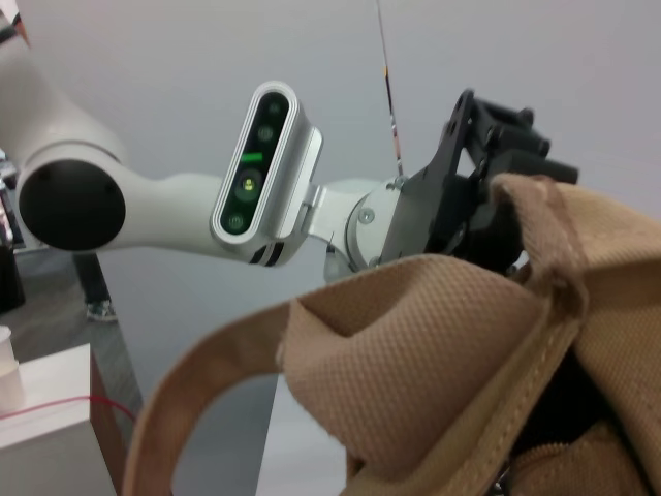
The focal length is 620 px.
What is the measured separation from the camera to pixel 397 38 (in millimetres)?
706

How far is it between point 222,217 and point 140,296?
580 mm

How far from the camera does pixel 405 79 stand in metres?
0.720

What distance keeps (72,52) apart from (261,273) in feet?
1.093

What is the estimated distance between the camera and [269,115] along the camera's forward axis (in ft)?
0.871

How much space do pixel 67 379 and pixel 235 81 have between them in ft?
2.992

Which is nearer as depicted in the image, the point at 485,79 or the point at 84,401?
the point at 485,79

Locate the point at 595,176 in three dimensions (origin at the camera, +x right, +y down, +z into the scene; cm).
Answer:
(30.8, -8.7, 75.2)

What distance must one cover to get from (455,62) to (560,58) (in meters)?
0.116

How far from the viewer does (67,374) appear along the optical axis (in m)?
1.373

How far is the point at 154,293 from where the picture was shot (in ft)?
2.661

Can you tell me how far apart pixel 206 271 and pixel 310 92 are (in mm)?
260

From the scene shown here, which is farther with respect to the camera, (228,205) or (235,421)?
(235,421)

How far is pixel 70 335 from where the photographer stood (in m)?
2.999

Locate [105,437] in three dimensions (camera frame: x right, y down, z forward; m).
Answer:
(-0.476, 0.387, 1.297)

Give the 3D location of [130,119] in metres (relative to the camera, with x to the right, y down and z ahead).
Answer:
(-0.241, -0.152, 0.735)

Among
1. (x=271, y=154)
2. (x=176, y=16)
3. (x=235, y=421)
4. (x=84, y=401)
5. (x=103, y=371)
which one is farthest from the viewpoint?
(x=103, y=371)

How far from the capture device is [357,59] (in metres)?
0.713

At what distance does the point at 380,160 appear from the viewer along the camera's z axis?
75.2cm

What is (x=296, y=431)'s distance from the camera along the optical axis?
624mm

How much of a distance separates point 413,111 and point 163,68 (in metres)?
0.290

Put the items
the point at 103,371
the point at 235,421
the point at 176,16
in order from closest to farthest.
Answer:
1. the point at 176,16
2. the point at 235,421
3. the point at 103,371

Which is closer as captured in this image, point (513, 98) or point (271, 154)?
point (271, 154)
